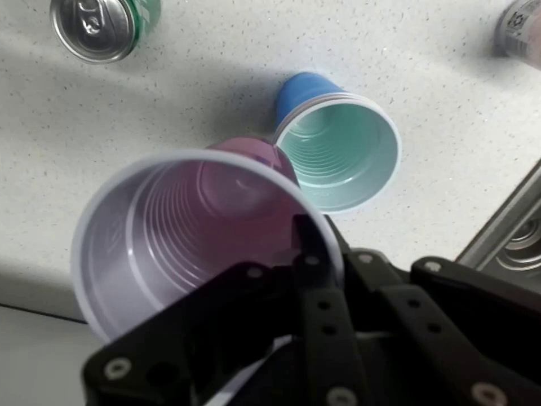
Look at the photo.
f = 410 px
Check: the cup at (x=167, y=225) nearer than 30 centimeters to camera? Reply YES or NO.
YES

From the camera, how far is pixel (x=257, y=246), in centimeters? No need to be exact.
22 centimeters

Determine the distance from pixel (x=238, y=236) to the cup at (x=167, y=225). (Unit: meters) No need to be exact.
0.04 meters

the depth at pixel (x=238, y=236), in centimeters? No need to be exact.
23 centimeters

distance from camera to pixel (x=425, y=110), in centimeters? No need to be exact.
43 centimeters

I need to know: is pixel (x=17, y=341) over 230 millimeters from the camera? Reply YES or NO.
YES

